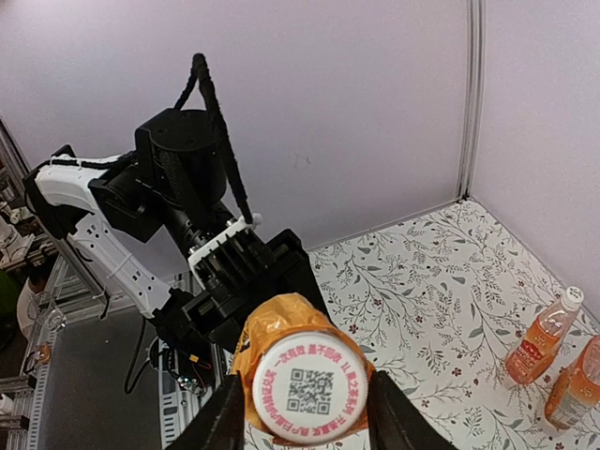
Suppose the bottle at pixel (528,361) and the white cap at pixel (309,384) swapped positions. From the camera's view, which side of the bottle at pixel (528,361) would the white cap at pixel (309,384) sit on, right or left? right
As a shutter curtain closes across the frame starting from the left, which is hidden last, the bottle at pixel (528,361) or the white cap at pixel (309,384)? the bottle
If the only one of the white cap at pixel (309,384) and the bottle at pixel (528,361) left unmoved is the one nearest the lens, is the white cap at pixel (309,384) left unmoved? yes
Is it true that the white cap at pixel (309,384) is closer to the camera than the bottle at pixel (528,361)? yes
